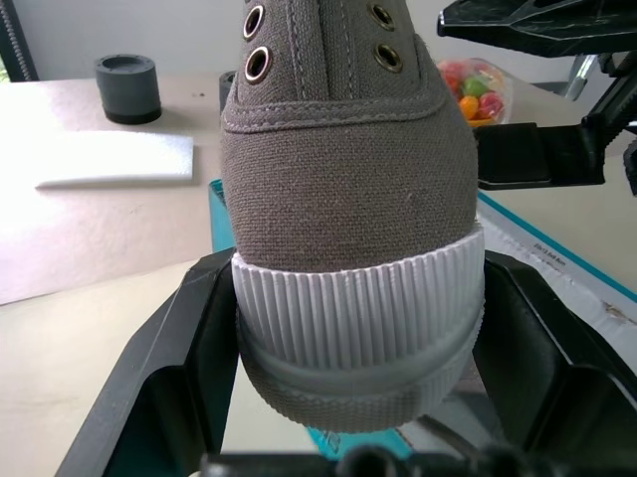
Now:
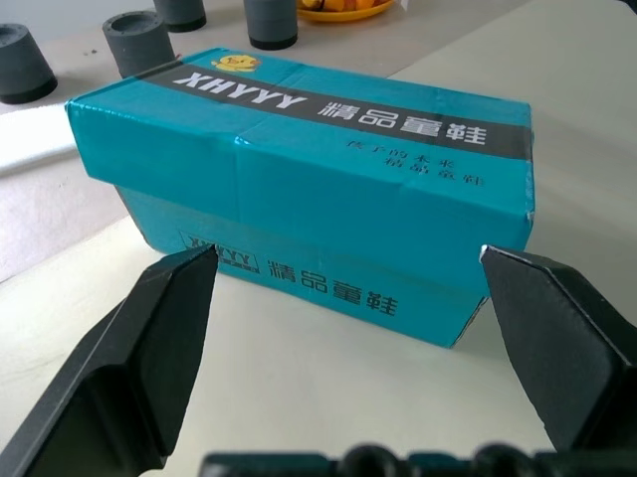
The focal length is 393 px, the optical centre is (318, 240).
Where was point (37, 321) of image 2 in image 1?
[63, 349]
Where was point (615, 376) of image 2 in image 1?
on the gripper
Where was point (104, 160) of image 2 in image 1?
moved
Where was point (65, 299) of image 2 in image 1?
[98, 333]
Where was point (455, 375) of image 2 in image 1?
out of view
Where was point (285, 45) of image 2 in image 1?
hidden
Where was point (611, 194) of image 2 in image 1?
out of view
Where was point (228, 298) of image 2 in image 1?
hidden
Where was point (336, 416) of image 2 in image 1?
out of view
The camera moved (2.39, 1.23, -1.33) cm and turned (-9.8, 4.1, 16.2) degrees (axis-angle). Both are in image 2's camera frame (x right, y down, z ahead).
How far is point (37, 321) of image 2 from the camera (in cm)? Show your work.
Match in image 1: (63, 349)
Lens distortion: small
Without the rotation = (63, 349) rotated by (9.8, -4.1, -16.2) degrees = (67, 353)
Parallax in y = 353 − 321 = 32 px
Pixels from centre = 353 − 240 = 113 px
Depth = (focal length × move down − pixels from centre × move ahead) / parallax = (393 × 1.23 − 113 × (-1.33)) / 32 = (483.39 − (-150.29)) / 32 = 633.68 / 32 = 19.8 cm
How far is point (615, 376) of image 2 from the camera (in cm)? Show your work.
Match in image 1: it moves with the camera, so can't triangulate
Depth by eye ≈ 5.8 cm
